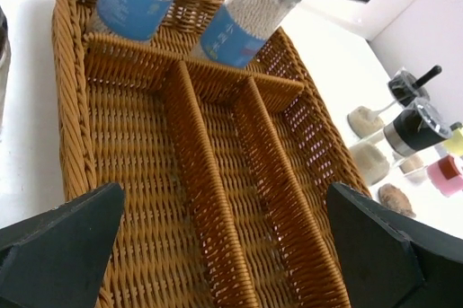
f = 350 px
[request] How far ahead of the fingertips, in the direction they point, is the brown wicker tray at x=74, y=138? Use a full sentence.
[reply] The gripper's remaining advance to be level with the brown wicker tray at x=74, y=138 is 66 millimeters.
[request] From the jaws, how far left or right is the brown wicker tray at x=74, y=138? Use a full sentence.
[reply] Lining my fingers up with the brown wicker tray at x=74, y=138 takes a sideways move of 98 millimeters to the left.
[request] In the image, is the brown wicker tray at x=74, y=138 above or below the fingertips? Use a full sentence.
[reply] In the image, the brown wicker tray at x=74, y=138 is above the fingertips.
